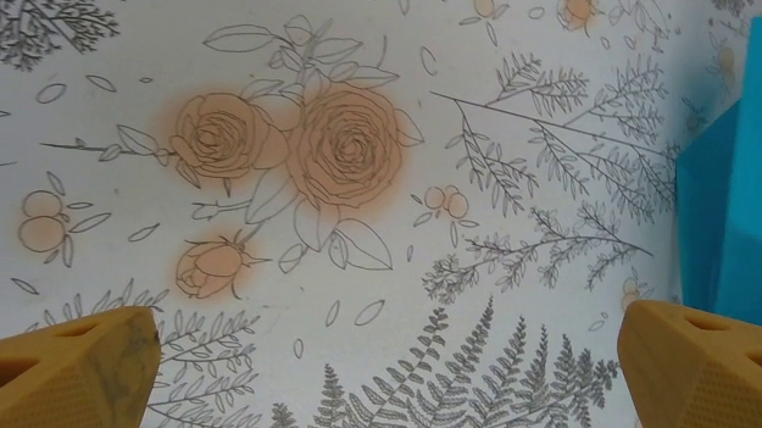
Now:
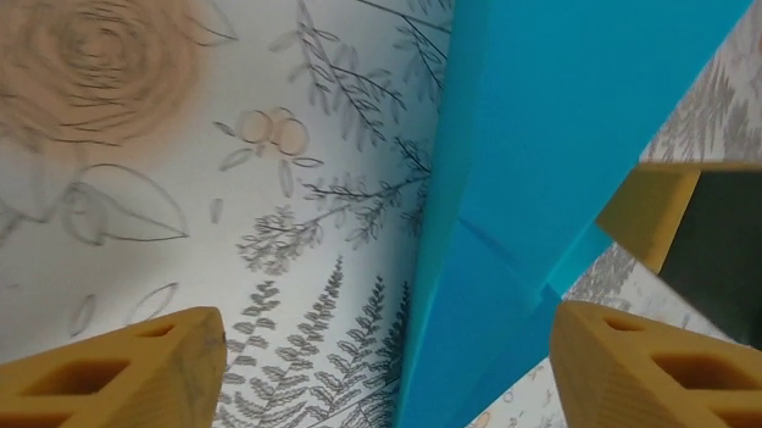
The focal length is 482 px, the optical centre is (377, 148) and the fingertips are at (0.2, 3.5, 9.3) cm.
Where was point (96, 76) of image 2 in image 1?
[349, 166]
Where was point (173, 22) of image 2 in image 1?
[389, 133]
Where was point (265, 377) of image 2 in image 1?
[437, 382]
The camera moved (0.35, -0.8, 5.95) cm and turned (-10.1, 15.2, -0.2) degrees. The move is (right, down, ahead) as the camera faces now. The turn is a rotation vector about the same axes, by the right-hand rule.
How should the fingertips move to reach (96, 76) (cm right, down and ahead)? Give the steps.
In image 1: (349, 166)
Lens distortion: small
Without the rotation = (349, 166) rotated by (10.1, -15.2, 0.2) degrees = (214, 78)
Shift in x = 214 - 96 = 118 px
Pixels from centre = 214 - 377 = -163 px
Depth = (focal length * move right - pixels from centre * move ahead) / shift = (482 * 0.35 - (-163) * 5.95) / 118 = (168.7 - (-969.85)) / 118 = 1138.55 / 118 = 9.6 cm
Right of the camera = (x - centre x) * depth / focal length = (96 - 377) * 9.6 / 482 = -5.6 cm
Down from the camera = (y - centre y) * depth / focal length = (76 - 148) * 9.6 / 482 = -1.4 cm
Offset = (right, down, depth) - fingertips = (-5.6, -1.4, 9.6) - (0.2, 3.5, 9.3) = (-5.8, -4.9, 0.3) cm
Would the fingertips close on that exact spot? no
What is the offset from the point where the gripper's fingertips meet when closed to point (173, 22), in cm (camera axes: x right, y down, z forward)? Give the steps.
In image 1: (389, 133)
Lens distortion: small
Without the rotation = (389, 133) rotated by (10.1, -15.2, 0.2) degrees = (258, 44)
Shift in x = 258 - 173 = 85 px
Pixels from centre = 258 - 377 = -119 px
Depth = (focal length * move right - pixels from centre * move ahead) / shift = (482 * 0.35 - (-119) * 5.95) / 85 = (168.7 - (-708.05)) / 85 = 876.75 / 85 = 10.3 cm
Right of the camera = (x - centre x) * depth / focal length = (173 - 377) * 10.3 / 482 = -4.4 cm
Down from the camera = (y - centre y) * depth / focal length = (22 - 148) * 10.3 / 482 = -2.7 cm
Offset = (right, down, depth) - fingertips = (-4.4, -2.7, 10.3) - (0.2, 3.5, 9.3) = (-4.6, -6.2, 1.0) cm
Would the fingertips close on that exact spot? no
